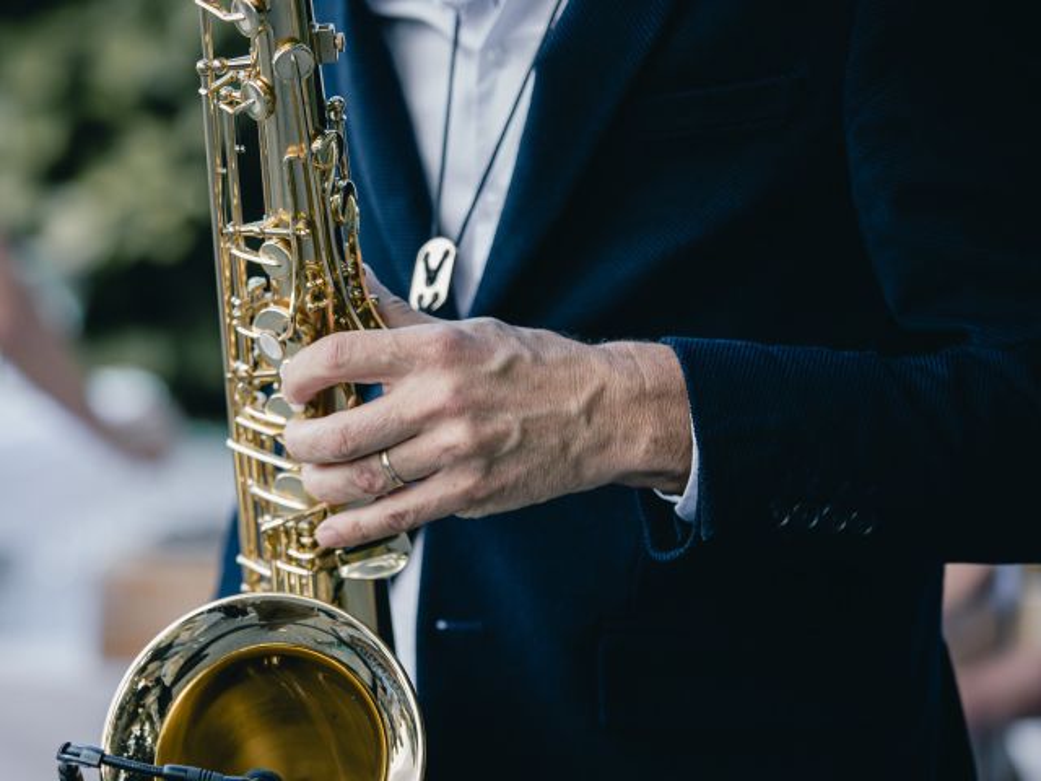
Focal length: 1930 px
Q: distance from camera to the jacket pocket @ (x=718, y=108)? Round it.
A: Around 91 cm.
